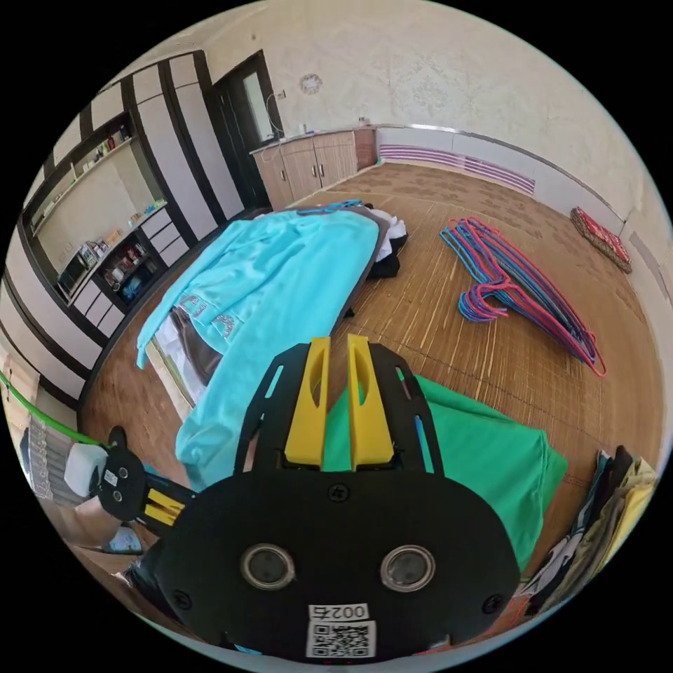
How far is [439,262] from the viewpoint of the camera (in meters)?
0.385

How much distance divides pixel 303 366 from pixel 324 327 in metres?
0.199

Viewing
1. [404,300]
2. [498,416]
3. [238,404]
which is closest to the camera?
[498,416]

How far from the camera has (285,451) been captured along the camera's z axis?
60 millimetres

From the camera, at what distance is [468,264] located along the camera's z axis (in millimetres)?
366

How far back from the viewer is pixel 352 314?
12.79 inches

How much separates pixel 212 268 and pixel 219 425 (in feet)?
1.377

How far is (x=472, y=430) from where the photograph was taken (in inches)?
6.70

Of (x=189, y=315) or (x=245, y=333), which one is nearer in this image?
(x=245, y=333)

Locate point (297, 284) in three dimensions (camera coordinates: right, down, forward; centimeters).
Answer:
(-6.8, -9.4, 30.9)

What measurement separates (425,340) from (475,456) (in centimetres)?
17.8

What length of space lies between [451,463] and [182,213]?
111.71 inches

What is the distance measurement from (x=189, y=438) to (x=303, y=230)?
477mm

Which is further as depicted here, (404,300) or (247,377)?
(404,300)

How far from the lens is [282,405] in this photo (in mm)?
75

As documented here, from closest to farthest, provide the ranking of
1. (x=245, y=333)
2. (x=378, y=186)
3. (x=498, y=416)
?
(x=498, y=416)
(x=245, y=333)
(x=378, y=186)

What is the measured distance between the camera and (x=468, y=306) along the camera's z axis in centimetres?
27.7

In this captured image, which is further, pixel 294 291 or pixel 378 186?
pixel 378 186

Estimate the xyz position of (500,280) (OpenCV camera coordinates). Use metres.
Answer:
(0.270, -0.103, 0.255)

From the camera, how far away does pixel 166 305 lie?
0.409 meters

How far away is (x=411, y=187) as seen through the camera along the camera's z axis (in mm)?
735

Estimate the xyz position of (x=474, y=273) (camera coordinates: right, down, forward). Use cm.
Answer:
(29.1, -14.7, 34.8)

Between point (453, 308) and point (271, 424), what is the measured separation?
346mm
